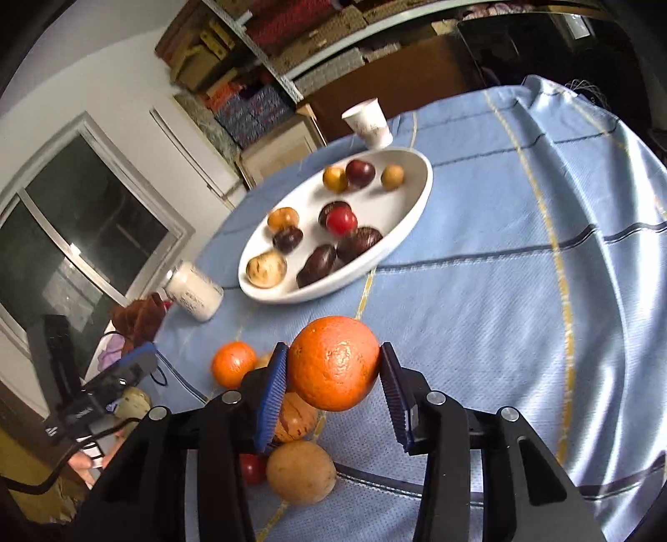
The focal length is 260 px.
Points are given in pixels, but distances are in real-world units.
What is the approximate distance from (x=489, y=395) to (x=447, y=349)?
0.041 m

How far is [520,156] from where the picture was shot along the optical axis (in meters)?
0.206

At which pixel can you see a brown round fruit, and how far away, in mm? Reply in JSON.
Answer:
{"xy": [300, 473], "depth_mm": 118}

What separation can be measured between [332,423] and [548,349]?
147 mm

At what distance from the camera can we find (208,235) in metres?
1.424

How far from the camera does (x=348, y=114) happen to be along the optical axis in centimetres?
39.9

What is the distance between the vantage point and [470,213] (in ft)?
0.672

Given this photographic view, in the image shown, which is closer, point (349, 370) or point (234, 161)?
point (349, 370)

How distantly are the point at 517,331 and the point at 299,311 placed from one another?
190mm

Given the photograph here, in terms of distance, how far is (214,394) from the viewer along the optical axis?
0.805 ft

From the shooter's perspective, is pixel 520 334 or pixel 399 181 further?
pixel 399 181

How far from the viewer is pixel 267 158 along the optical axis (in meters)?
1.386

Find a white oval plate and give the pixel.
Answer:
(411, 208)

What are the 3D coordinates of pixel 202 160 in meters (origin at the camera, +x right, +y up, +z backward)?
(-0.850, 0.795, -1.346)

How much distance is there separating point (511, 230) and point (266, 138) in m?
1.557

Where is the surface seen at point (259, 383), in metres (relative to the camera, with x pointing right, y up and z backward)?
(-0.027, -0.036, -0.085)

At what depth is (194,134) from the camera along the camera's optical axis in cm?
127.0

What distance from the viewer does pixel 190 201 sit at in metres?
1.323

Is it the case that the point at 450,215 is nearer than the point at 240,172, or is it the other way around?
the point at 450,215
